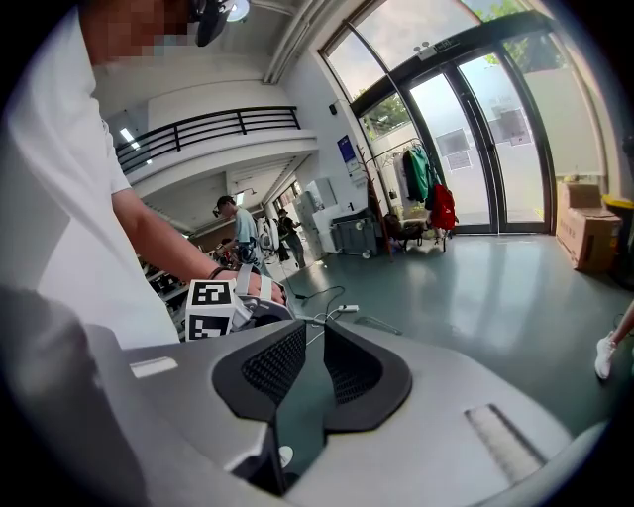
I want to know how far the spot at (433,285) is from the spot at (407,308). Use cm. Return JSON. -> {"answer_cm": 38.6}
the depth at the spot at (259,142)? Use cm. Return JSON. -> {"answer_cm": 222.7}
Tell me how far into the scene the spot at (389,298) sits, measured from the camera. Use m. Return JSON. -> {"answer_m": 1.335}
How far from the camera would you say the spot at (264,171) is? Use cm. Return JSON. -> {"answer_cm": 360.8}
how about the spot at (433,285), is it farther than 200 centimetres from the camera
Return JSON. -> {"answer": false}
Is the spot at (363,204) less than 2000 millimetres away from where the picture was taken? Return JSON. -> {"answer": false}
